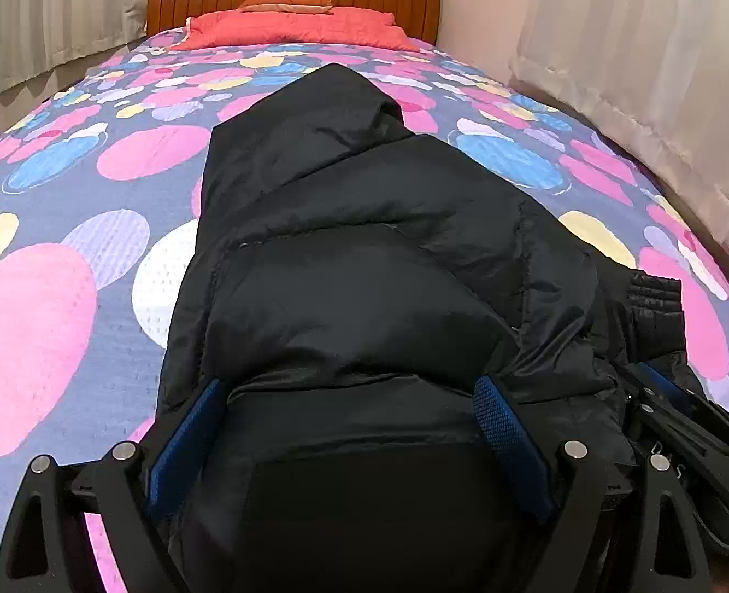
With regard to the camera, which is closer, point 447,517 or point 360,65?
point 447,517

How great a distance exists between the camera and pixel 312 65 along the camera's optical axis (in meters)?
0.592

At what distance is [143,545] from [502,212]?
156mm

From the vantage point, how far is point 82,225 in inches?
7.34

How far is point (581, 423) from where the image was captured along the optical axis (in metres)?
0.101

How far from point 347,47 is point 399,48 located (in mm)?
222

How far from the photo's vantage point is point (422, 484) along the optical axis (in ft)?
0.268

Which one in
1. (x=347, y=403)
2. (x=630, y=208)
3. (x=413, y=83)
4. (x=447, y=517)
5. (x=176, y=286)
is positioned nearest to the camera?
(x=447, y=517)

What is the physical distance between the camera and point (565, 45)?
0.552 m

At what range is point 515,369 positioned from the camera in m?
0.111

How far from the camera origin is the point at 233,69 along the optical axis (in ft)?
1.787

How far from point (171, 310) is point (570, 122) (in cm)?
84.7

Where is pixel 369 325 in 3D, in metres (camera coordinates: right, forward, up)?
(0.001, 0.104, -0.009)

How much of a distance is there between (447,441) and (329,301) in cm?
5.7

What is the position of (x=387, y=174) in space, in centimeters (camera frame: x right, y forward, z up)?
(0.9, 12.7, 4.8)

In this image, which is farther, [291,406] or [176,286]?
[176,286]

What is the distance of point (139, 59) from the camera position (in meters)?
0.758
